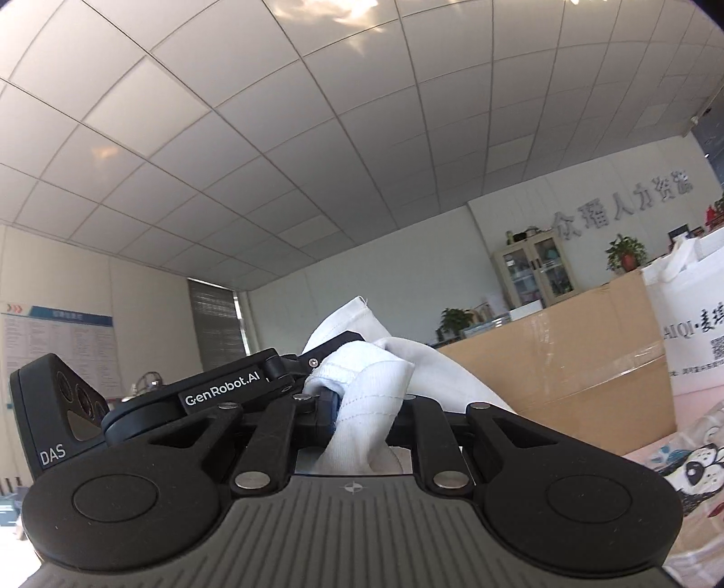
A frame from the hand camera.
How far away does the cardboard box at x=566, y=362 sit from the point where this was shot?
around 0.43 metres
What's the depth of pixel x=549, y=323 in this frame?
around 0.45 metres
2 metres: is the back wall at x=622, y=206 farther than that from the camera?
yes
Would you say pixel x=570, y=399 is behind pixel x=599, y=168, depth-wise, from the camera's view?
no
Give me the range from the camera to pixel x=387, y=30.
around 1.40 metres
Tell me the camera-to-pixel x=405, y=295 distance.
around 4.16 metres
